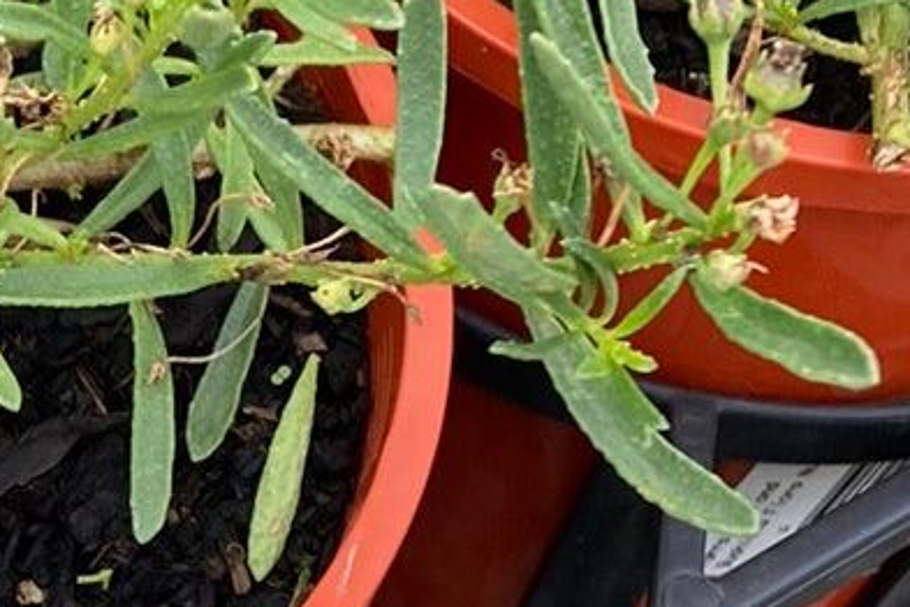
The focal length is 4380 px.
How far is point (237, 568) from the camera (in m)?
0.413
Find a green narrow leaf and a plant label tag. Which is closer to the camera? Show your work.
Green narrow leaf: at (151, 427), depth: about 39.1 cm
Plant label tag: at (790, 506), depth: about 47.3 cm
Comparison: 39.1 < 47.3
Answer: green narrow leaf
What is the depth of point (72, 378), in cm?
42.3
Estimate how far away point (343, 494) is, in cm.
41.7
